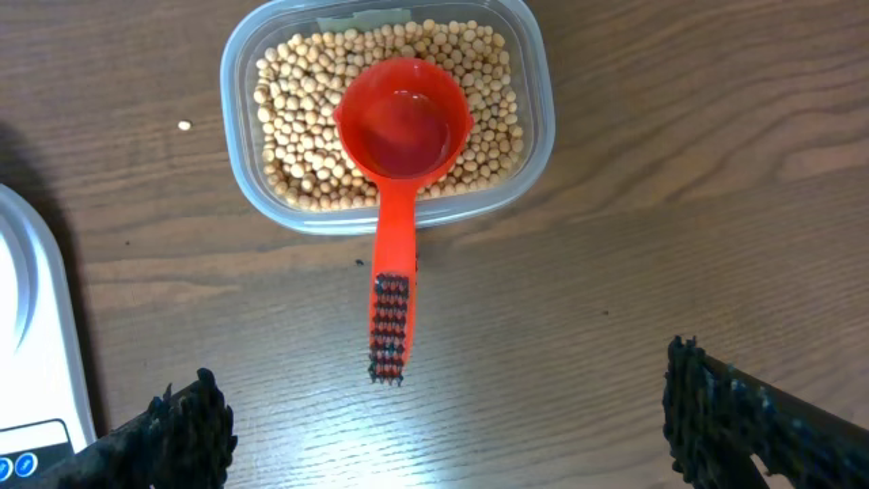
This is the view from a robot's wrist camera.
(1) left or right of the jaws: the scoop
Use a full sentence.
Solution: Relative to my fingers, the scoop is on my left.
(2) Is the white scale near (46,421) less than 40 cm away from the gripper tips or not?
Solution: yes
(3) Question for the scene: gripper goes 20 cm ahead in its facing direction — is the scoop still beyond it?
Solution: no
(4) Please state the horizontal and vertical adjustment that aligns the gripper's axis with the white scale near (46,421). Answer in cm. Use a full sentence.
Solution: The in-plane displacement from the gripper axis to the white scale near (46,421) amounts to 22.6 cm left and 13.2 cm down.
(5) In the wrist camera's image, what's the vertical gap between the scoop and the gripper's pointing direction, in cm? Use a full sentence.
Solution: Relative to where the jaws point in the wrist view, the scoop is 3.7 cm up.
